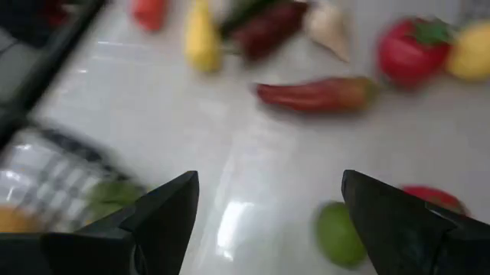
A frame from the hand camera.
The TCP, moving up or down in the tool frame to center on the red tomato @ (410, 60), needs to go 47 mm up.
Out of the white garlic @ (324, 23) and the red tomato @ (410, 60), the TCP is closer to the red tomato.
